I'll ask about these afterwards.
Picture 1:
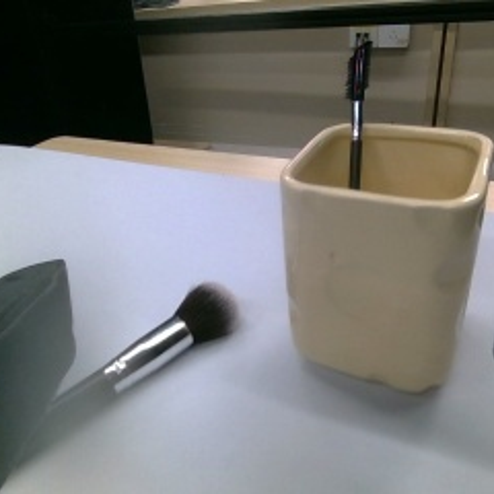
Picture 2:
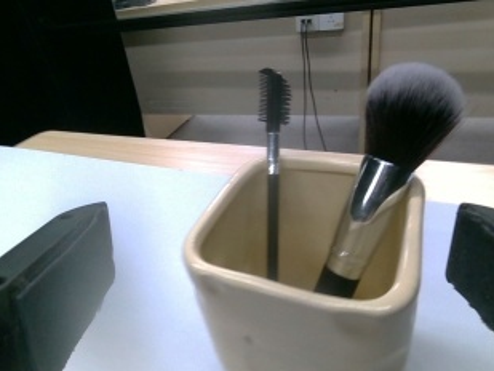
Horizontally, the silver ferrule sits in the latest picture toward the right.
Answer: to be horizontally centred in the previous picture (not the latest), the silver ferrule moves right.
